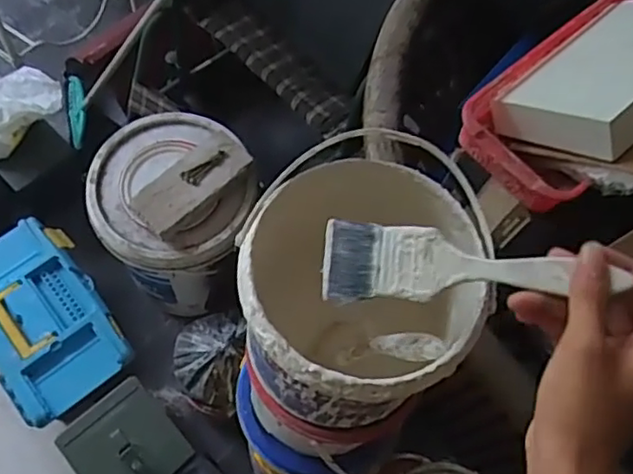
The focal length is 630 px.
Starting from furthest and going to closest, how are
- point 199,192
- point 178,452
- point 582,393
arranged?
point 199,192 > point 178,452 > point 582,393

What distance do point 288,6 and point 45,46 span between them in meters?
0.762

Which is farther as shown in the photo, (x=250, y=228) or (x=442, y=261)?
(x=250, y=228)

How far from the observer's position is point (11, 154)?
1.330 metres

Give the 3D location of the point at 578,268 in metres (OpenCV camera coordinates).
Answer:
(0.150, 0.018, 0.373)

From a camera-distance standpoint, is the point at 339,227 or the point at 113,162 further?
the point at 113,162

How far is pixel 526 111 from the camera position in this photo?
57.4cm

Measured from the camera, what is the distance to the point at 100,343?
1203 millimetres

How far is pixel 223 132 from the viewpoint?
114.7cm

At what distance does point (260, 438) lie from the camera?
0.770 metres

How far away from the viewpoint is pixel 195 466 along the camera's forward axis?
0.938 metres

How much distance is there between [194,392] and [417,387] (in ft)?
2.497

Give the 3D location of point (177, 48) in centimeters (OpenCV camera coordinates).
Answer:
(-29.6, -40.0, 131.8)

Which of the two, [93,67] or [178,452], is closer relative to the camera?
[178,452]

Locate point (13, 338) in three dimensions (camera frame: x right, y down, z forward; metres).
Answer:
(-0.592, 0.199, 1.191)

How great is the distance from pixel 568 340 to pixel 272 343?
187 mm

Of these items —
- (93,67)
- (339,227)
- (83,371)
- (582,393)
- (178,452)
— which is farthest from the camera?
(93,67)

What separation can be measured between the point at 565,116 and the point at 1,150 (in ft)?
3.779

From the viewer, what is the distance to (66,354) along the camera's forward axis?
119.9 centimetres

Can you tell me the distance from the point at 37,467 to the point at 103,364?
0.961ft

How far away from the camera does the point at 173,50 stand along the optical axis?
4.340 feet

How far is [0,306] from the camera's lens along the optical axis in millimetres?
1218

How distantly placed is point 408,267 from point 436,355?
0.071m
